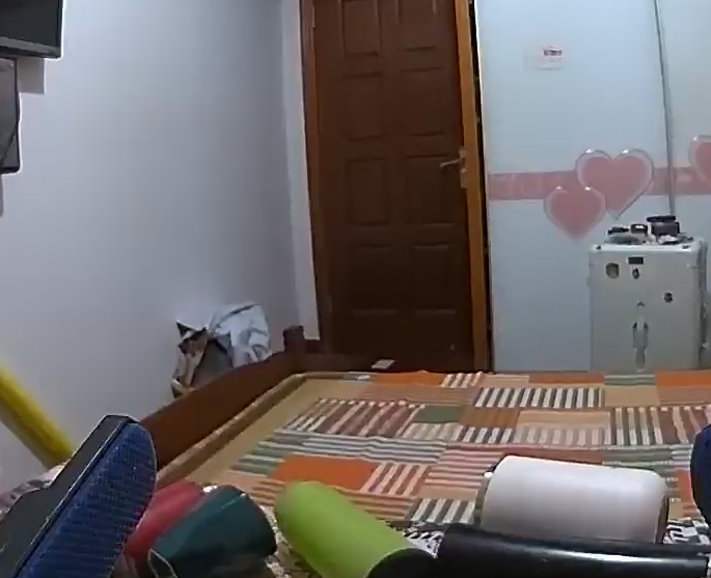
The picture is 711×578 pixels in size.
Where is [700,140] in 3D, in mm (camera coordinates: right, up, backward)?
(1225, 523, -2014)

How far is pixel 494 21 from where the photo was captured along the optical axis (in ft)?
7.249

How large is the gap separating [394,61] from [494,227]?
3.587 feet

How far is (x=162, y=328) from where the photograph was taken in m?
2.157

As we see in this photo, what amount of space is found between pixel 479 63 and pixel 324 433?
1.579 metres

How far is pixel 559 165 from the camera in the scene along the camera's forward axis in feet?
7.279

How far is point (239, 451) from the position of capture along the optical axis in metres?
1.215

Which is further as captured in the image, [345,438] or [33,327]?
[33,327]

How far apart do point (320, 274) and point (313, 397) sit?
5.748 ft

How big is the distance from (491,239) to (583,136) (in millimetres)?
515

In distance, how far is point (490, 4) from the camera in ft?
7.223

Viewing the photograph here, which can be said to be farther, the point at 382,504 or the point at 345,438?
the point at 345,438

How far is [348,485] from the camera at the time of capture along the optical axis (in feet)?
3.431

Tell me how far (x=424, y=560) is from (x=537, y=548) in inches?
2.97

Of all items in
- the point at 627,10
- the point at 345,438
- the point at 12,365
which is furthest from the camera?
the point at 627,10

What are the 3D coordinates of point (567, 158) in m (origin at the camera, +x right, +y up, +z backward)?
(0.763, 0.472, -2.204)

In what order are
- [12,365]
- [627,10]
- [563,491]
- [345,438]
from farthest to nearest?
[627,10], [12,365], [345,438], [563,491]

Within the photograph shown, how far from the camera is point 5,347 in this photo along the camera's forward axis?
147.5cm

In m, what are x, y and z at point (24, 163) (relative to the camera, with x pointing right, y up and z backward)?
(-0.893, 0.318, -1.533)

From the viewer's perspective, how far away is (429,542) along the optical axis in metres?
0.522

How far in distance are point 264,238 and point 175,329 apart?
827mm

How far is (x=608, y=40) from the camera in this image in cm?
207.4

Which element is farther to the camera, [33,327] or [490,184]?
[490,184]
